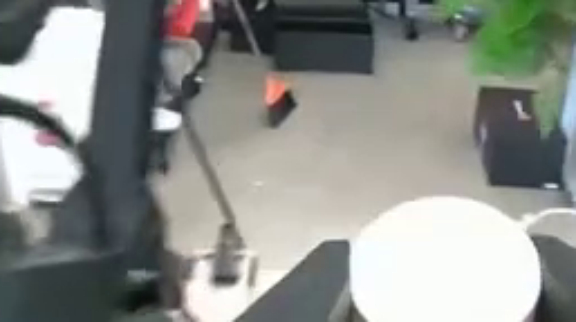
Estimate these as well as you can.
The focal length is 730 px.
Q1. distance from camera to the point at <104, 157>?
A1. ~19.8 inches

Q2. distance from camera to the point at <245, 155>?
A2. ~113.7 inches

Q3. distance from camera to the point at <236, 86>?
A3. ~140.8 inches

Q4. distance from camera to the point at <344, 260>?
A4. ~3.8 inches

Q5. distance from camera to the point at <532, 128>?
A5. ~104.9 inches

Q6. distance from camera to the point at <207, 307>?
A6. ~24.8 inches

